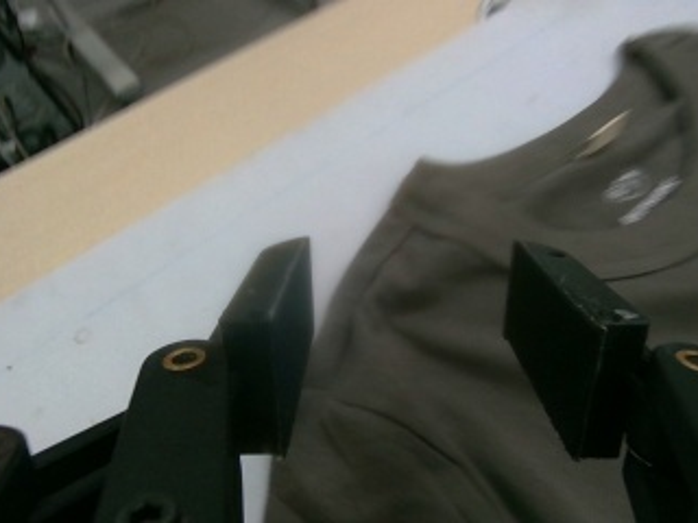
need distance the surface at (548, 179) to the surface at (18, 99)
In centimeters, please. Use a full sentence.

A string stretched from the surface at (548, 179) to the surface at (18, 99) would measure 129.2 cm.

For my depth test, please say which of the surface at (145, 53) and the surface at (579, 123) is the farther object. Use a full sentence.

In this photo, of the surface at (145, 53) and the surface at (579, 123), the more distant one is the surface at (145, 53).

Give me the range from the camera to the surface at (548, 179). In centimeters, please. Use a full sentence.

The range from the camera to the surface at (548, 179) is 16.7 cm.

